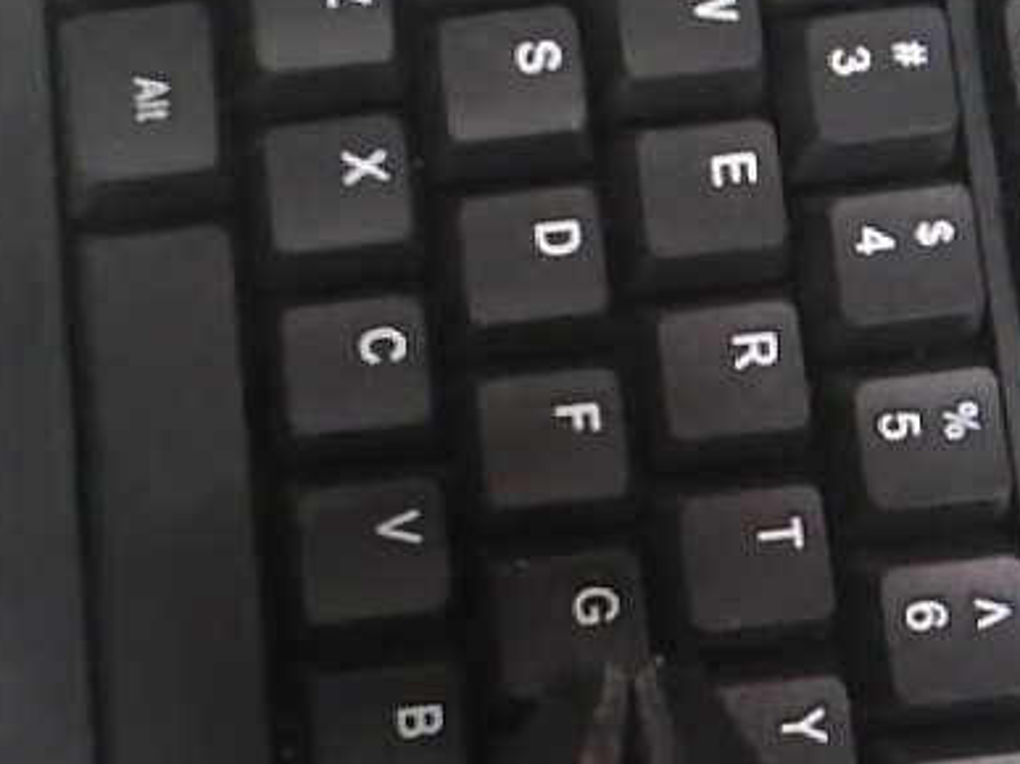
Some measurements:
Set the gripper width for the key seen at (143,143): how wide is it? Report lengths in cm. 1.6cm
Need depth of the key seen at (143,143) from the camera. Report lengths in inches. 5.2in
